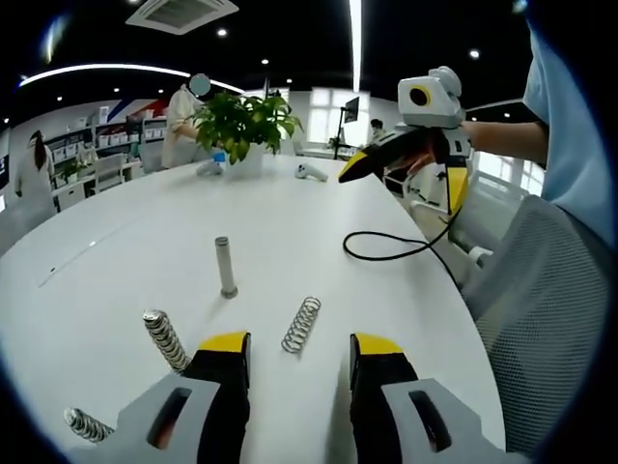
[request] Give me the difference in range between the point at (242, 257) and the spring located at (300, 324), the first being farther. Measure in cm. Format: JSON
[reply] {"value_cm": 9.1}
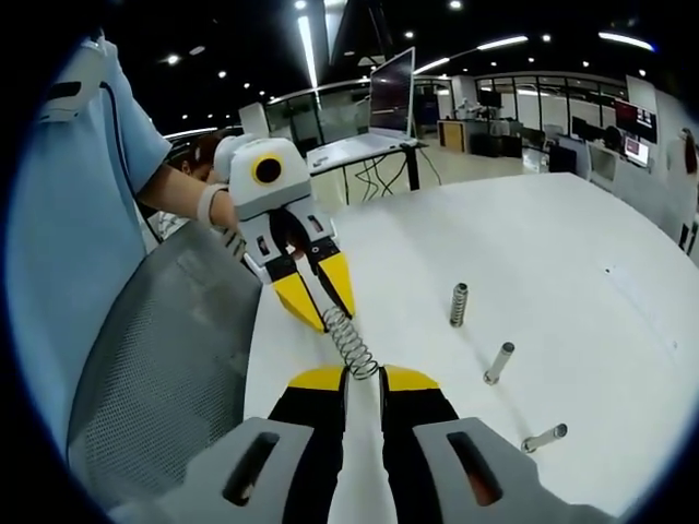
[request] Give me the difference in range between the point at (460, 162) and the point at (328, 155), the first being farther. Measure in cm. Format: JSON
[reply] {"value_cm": 298.3}
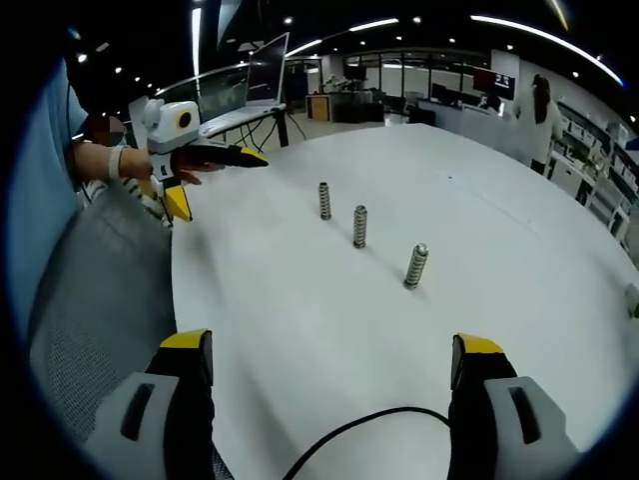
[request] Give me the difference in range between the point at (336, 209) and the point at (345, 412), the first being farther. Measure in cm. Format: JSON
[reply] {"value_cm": 21.2}
